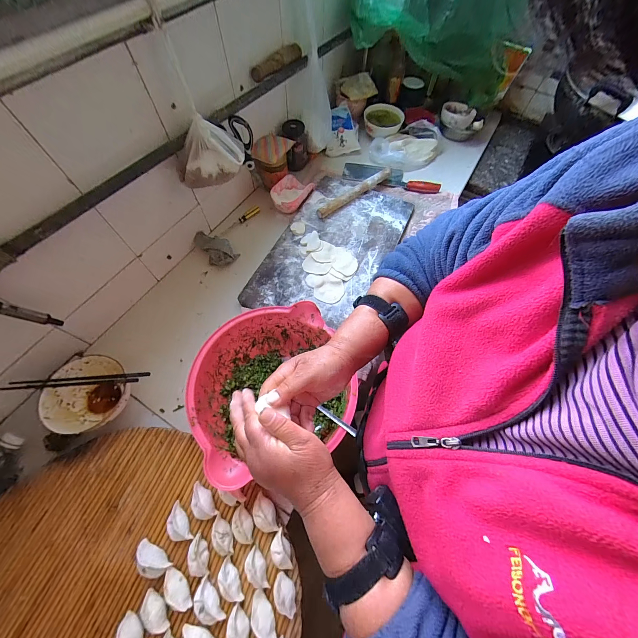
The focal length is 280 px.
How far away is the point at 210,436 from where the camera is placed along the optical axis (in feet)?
1.51

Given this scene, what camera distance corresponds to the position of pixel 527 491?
17.5 centimetres

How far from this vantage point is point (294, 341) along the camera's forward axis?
59.7 cm

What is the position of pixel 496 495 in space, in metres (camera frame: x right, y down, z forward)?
(0.122, 0.121, 0.189)

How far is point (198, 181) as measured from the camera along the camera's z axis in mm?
554

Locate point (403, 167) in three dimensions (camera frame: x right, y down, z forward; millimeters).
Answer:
(283, -511, 930)

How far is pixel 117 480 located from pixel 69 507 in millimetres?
75

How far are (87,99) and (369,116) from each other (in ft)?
3.05

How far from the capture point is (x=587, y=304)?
16.9 centimetres

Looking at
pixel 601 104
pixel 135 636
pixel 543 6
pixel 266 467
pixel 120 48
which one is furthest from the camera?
pixel 543 6

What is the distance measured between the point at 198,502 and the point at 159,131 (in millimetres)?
653

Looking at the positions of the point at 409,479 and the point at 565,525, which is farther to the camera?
the point at 409,479

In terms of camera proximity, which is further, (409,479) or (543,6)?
(543,6)

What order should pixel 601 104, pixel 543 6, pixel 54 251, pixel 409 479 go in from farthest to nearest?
pixel 543 6
pixel 601 104
pixel 54 251
pixel 409 479

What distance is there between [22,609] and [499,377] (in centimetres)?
69.7

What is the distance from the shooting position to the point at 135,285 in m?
0.63

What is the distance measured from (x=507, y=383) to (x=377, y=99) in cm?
130.2

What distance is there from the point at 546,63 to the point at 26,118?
1.54 m

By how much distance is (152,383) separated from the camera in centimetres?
56.6

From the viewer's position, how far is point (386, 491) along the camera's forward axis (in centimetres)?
32.3

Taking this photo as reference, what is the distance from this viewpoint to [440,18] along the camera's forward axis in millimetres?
913

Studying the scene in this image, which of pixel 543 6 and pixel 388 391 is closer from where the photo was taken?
pixel 388 391

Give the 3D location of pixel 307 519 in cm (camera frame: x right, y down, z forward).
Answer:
(-1.1, 20.2, 27.8)
